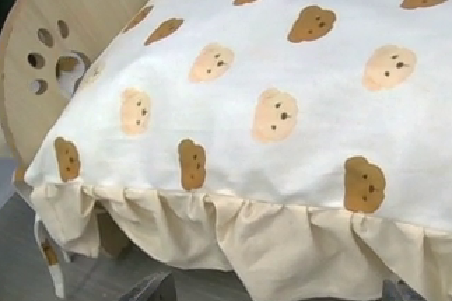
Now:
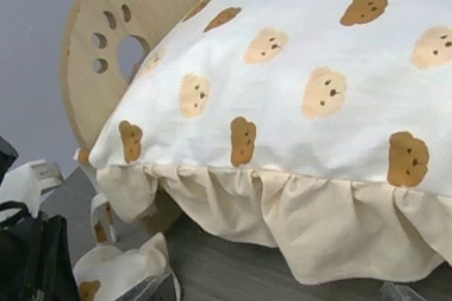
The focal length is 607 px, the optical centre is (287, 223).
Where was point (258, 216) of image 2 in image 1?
[211, 240]
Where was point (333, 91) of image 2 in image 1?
[284, 115]
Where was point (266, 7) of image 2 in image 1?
[210, 20]
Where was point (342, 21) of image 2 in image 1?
[289, 38]
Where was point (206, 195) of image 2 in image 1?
[154, 219]
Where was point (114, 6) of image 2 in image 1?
[49, 22]
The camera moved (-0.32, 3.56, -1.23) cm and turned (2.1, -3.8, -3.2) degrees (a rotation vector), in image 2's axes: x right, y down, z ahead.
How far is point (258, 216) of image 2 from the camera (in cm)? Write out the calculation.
In image 1: (211, 240)
Lens distortion: small
Corrected for the turn = (211, 240) rotated by (-2.1, 3.8, 3.2) degrees = (250, 259)
Shift in y = 259 - 216 = 43 px
Pixels from centre = 259 - 223 = 36 px
Depth = (focal length * move down - pixels from centre * move ahead) / shift = (607 * 3.56 - 36 * (-1.23)) / 43 = (2160.92 - (-44.28)) / 43 = 2205.2 / 43 = 51.3 cm
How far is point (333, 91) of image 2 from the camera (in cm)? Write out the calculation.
In image 1: (284, 115)
Lens distortion: small
Corrected for the turn = (284, 115) rotated by (-2.1, 3.8, 3.2) degrees = (330, 139)
Shift in y = 139 - 91 = 48 px
Pixels from centre = 139 - 223 = -84 px
Depth = (focal length * move down - pixels from centre * move ahead) / shift = (607 * 3.56 - (-84) * (-1.23)) / 48 = (2160.92 - 103.32) / 48 = 2057.6 / 48 = 42.9 cm
